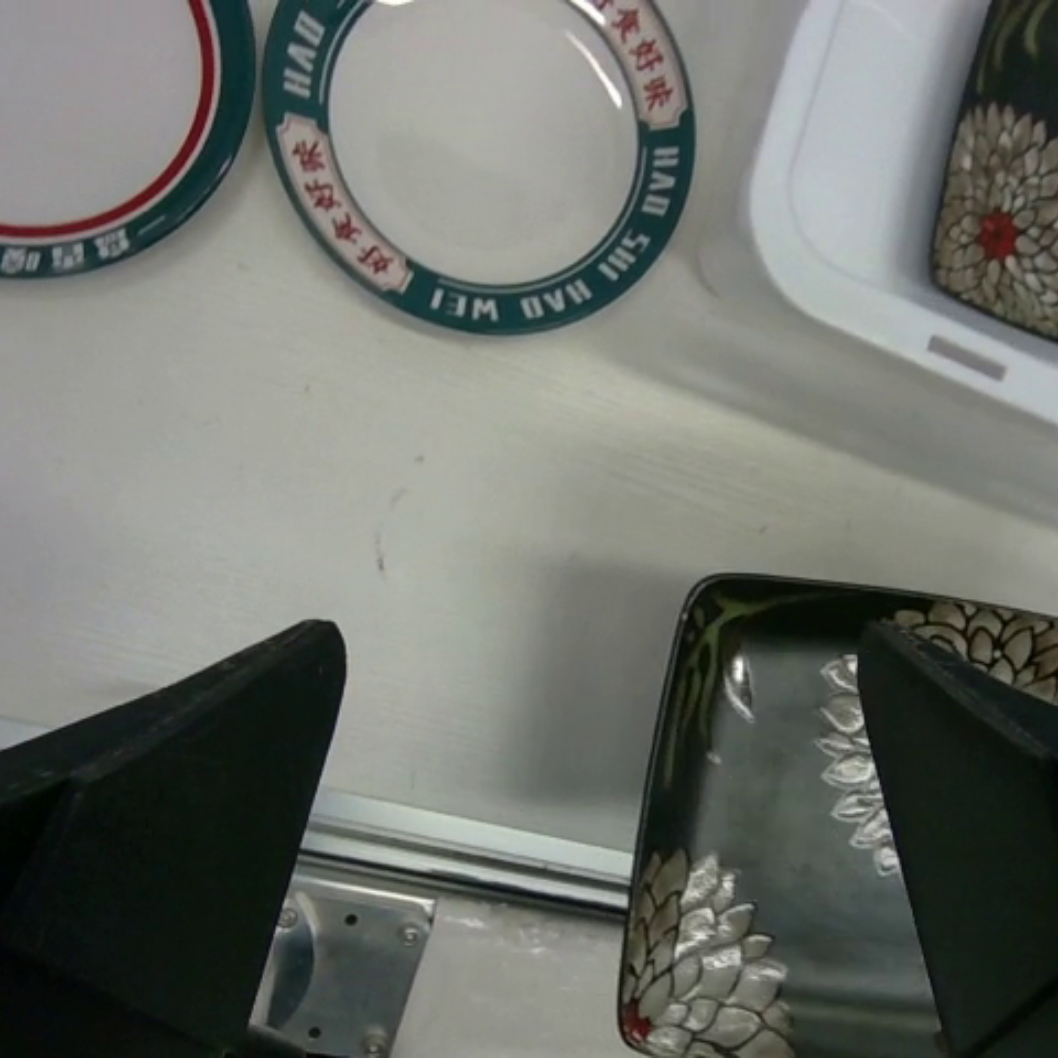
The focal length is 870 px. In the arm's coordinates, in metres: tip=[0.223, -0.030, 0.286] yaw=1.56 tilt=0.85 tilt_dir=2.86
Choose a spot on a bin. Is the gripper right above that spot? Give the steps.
Bin: at (847, 199)
Going straight down, the gripper lands at: (456, 533)
Gap right in the image ~ 0.210 m
Gap up in the image ~ 0.175 m
Image right, in the arm's axes = (cos(yaw), sin(yaw)) = (cos(1.56), sin(1.56)) = (0.011, 1.000)
Image up, in the arm's axes = (-sin(yaw), cos(yaw)) = (-1.000, 0.011)
Move = gap right * image right + gap up * image up = 0.210 * (0.011, 1.000) + 0.175 * (-1.000, 0.011) = (-0.173, 0.212) m
Goal = tip + move = (0.223, -0.030) + (-0.173, 0.212) = (0.050, 0.182) m
Distance to move = sqrt((-0.173)**2 + 0.212**2) = 0.274 m
Lined up (within 0.02 m)? 0.274 >= 0.02, so no
